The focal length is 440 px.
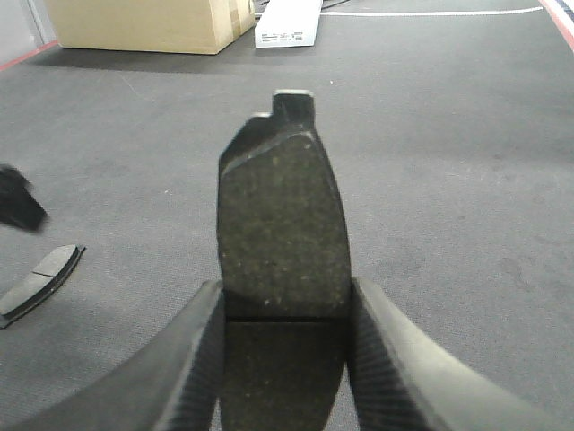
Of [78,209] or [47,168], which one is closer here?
[78,209]

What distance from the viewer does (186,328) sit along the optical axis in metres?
0.096

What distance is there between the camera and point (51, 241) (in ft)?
1.764

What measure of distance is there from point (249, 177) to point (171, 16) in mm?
1045

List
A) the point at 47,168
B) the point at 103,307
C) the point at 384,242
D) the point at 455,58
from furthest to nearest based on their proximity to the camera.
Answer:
the point at 455,58 → the point at 47,168 → the point at 384,242 → the point at 103,307

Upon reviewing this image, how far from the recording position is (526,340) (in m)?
0.379

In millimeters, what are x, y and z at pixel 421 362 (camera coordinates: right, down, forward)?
(25, 29, 81)

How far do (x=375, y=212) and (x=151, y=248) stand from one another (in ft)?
0.878

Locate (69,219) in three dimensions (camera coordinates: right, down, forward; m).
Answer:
(-0.279, 0.022, 0.571)

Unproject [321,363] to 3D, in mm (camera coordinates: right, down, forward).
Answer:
(9, 44, 121)

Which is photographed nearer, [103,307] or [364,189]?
[103,307]

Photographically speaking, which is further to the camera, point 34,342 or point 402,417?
point 34,342

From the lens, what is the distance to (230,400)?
0.122 m

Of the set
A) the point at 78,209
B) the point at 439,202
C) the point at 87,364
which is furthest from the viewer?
the point at 78,209

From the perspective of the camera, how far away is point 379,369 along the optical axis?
0.091 meters

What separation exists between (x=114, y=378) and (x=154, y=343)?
0.014 metres

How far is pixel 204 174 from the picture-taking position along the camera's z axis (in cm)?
63.3

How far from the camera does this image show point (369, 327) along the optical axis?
0.101 metres

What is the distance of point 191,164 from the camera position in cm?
65.8

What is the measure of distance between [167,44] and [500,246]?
2.971 feet

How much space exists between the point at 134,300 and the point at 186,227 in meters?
0.115

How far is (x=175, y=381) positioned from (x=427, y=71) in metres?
0.910

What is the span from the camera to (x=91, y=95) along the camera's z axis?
912 mm
